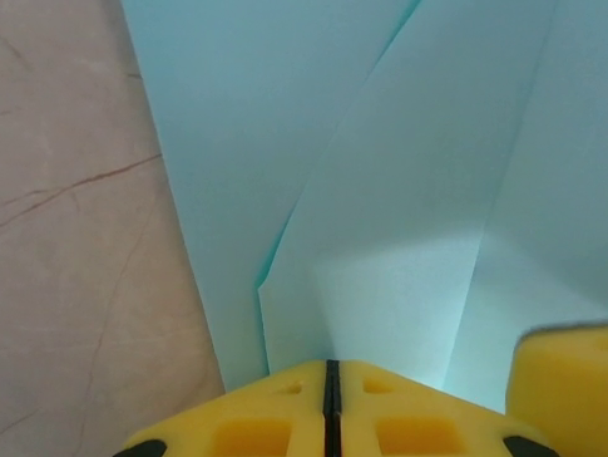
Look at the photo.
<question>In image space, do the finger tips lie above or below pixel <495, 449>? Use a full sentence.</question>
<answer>In the picture, the finger tips are above pixel <495, 449>.</answer>
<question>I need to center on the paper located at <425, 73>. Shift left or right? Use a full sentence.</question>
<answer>For alignment with the paper located at <425, 73>, the direction of travel is right.</answer>
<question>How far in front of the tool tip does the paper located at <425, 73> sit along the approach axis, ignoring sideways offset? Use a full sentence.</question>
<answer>The forward distance from the fingertips along the tool axis to the paper located at <425, 73> is 0.017 m.</answer>
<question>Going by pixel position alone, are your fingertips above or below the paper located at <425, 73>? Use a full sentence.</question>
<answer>In the image, the fingertips are below the paper located at <425, 73>.</answer>
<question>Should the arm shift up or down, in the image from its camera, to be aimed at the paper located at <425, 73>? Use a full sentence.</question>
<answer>In the wrist camera frame, the gripper points at the paper located at <425, 73> by going up.</answer>
